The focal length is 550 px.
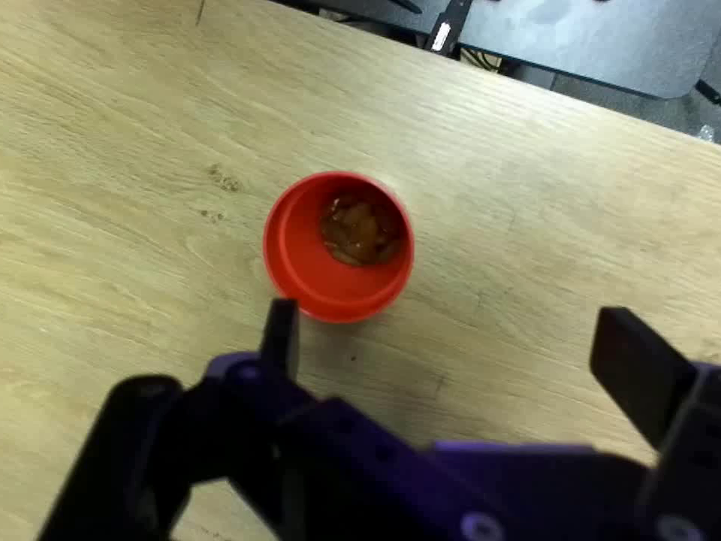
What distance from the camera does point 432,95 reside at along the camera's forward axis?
348mm

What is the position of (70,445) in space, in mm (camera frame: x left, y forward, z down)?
(238, 442, 144)

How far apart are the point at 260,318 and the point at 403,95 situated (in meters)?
0.182

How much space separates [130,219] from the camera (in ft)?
1.295

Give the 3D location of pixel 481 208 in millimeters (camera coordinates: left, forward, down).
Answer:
(-77, 358, -40)

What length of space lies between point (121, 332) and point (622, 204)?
0.361 m

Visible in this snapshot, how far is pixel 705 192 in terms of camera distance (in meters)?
0.339

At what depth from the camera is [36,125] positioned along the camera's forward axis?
0.389m

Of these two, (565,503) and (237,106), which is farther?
(237,106)

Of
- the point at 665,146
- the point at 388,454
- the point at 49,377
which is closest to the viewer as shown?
the point at 388,454

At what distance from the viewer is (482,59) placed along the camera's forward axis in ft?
1.406

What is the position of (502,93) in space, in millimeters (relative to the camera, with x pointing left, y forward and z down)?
(-86, 342, -108)

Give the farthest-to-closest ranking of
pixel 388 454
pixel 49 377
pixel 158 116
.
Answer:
pixel 49 377 → pixel 158 116 → pixel 388 454

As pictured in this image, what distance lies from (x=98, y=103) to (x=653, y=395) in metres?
0.383

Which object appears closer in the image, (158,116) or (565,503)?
(565,503)

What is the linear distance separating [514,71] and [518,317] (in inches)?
7.45

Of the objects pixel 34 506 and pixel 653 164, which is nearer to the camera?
pixel 653 164

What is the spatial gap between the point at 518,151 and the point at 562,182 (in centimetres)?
3.3

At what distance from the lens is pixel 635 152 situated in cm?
33.9

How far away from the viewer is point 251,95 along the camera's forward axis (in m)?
0.364

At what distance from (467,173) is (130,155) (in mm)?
235

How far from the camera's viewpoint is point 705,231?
13.51 inches

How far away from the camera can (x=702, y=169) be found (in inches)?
13.23
